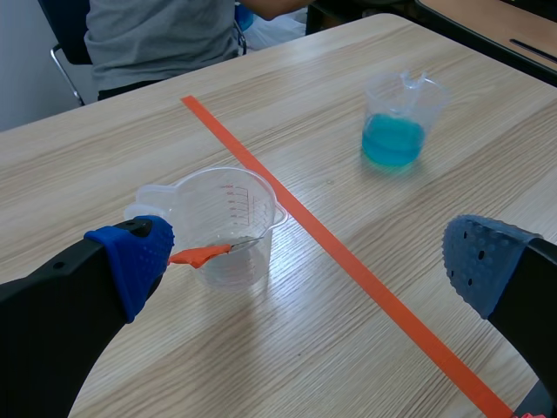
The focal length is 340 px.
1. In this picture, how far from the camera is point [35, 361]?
approx. 65 mm
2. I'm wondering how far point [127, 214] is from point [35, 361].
approx. 237 mm
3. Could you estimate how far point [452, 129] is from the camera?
approx. 496 mm
